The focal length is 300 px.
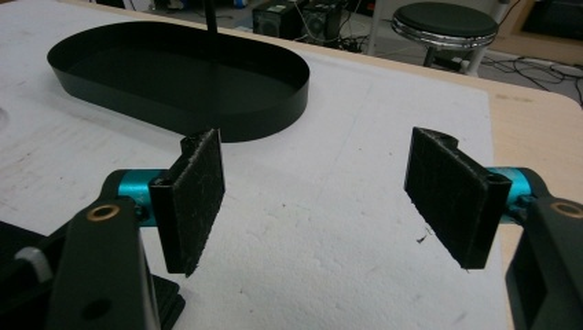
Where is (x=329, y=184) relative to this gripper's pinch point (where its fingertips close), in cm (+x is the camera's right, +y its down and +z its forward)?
(2.0, 0.9, 11.5)

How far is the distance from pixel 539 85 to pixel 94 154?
7.209ft

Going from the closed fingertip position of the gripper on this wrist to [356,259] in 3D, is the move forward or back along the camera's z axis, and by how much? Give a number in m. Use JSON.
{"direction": "forward", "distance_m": 0.070}

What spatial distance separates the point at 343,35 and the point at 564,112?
196.3cm

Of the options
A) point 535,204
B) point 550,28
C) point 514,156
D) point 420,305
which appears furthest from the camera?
point 550,28

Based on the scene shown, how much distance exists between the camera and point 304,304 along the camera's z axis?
16.1 cm

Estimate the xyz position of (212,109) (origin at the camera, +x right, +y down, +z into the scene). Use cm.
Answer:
(-7.8, -5.5, 29.7)

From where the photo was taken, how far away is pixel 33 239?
16.6 centimetres

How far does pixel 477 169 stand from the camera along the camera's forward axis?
76 mm

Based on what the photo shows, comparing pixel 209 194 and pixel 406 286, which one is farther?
pixel 406 286

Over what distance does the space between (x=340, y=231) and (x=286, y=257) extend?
0.040m

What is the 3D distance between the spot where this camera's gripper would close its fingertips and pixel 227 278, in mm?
94

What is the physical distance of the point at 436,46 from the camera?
89.1 cm

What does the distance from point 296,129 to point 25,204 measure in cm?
21.0

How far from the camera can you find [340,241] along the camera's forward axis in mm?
191

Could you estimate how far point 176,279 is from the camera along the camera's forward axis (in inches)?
6.68

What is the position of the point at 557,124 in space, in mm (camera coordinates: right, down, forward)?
(295, -44, 329)

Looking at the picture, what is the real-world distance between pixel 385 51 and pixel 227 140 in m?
2.025

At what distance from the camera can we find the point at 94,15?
0.503 metres

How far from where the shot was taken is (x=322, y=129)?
278 millimetres

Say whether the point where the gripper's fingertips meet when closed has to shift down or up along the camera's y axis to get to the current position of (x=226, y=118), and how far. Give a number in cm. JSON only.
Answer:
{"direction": "up", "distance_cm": 4.4}

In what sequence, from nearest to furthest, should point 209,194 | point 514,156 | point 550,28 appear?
point 209,194
point 514,156
point 550,28

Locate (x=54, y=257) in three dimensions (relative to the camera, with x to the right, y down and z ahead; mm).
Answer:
(-54, 21, 68)

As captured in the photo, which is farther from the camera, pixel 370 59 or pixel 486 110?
pixel 370 59

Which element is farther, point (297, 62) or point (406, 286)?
point (297, 62)

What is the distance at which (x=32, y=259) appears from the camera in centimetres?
6.4

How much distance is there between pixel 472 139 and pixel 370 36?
159.8 centimetres
